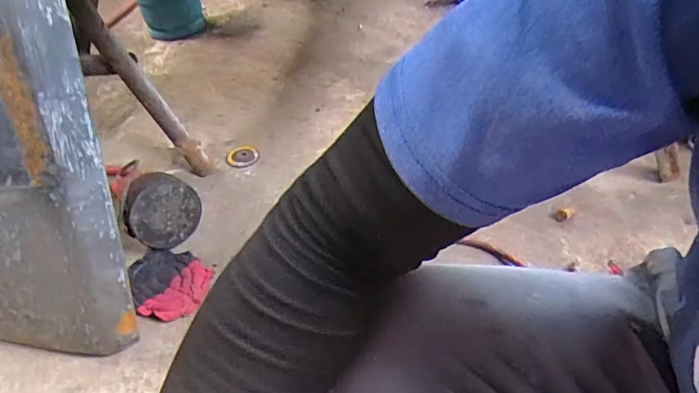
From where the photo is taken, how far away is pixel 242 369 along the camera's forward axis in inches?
9.48

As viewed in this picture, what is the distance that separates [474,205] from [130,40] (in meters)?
1.42

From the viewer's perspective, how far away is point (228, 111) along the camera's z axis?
1.16m

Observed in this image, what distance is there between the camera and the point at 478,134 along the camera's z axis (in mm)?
192

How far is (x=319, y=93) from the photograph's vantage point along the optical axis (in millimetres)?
1218

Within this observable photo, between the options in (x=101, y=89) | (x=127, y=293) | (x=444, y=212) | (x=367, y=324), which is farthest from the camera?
(x=101, y=89)

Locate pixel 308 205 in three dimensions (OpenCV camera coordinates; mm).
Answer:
(-20, 4, 249)

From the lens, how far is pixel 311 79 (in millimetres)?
1248

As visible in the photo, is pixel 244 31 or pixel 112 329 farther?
pixel 244 31

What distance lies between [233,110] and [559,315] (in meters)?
0.97

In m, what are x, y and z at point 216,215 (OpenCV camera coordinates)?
(-0.254, 0.036, 0.962)

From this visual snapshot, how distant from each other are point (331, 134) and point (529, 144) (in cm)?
96.0

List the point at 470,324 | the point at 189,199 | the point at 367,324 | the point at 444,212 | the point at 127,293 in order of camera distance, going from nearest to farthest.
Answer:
1. the point at 444,212
2. the point at 367,324
3. the point at 470,324
4. the point at 127,293
5. the point at 189,199

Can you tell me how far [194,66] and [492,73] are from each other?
1.18m

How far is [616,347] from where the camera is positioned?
1.073 ft

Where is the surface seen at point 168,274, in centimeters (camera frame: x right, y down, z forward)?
(-30.8, 13.2, 85.6)

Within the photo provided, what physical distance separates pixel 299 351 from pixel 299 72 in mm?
1081

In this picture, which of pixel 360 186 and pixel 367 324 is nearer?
pixel 360 186

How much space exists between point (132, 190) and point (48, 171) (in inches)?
8.88

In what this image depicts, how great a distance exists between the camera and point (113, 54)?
84.8 cm

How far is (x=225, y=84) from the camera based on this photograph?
3.987 feet

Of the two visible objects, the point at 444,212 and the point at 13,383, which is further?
the point at 13,383

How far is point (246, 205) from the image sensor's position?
98.2cm
